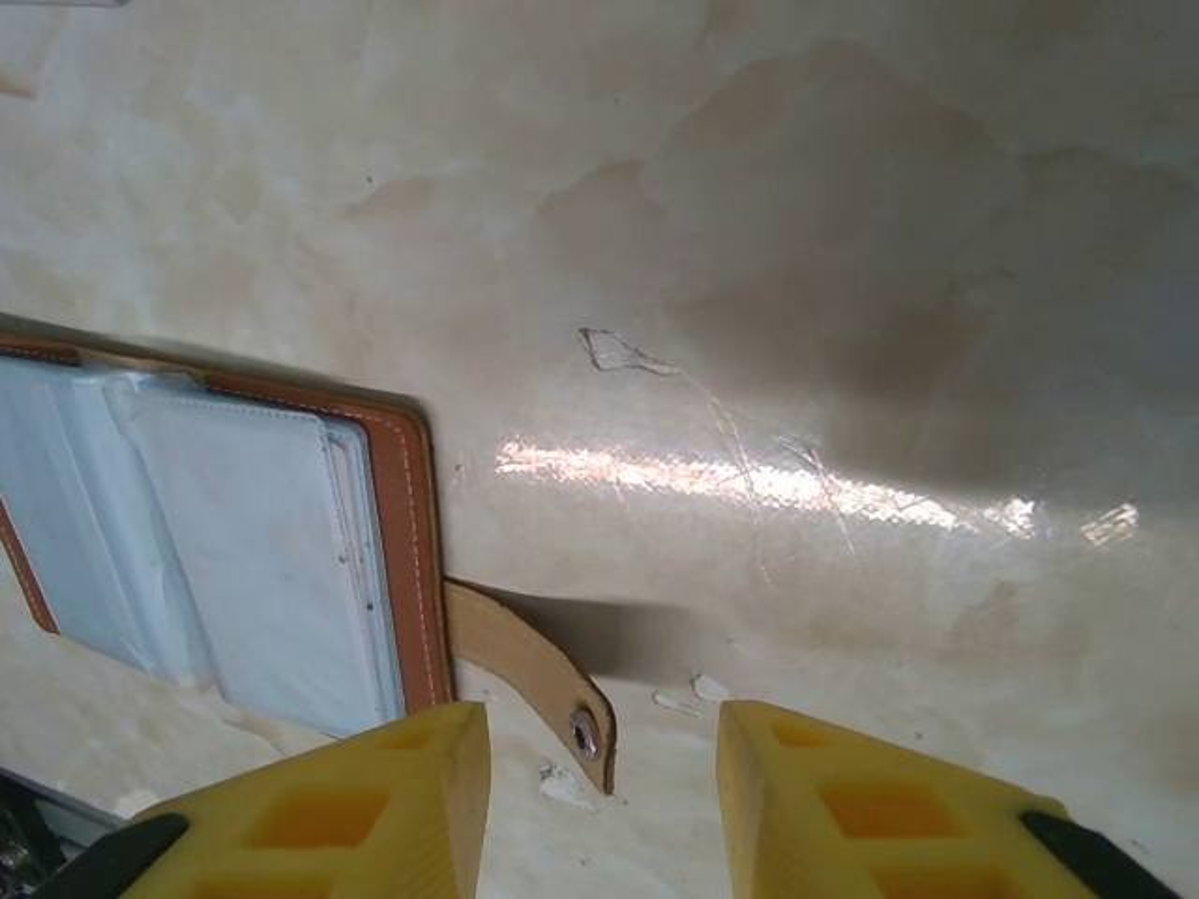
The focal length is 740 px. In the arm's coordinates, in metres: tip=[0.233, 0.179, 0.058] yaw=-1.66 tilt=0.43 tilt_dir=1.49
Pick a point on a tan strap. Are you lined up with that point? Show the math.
Tan strap: pixel (489, 635)
Going straight down, the gripper lands at: (715, 542)
Offset right in the image ≈ -0.049 m
Offset up in the image ≈ -0.036 m
Image right, in the arm's axes = (cos(yaw), sin(yaw)) = (cos(-1.66), sin(-1.66)) = (-0.089, -0.996)
Image up, in the arm's axes = (-sin(yaw), cos(yaw)) = (0.996, -0.089)
Move = offset right × image right + offset up × image up = -0.049 × (-0.089, -0.996) + (-0.036) × (0.996, -0.089) = (-0.031, 0.052) m
Goal = tip + move = (0.233, 0.179) + (-0.031, 0.052) = (0.202, 0.231) m
Distance to move = √((-0.031)² + 0.052²) = 0.061 m
Lined up (within 0.02 m)? 0.061 ≥ 0.02, so no
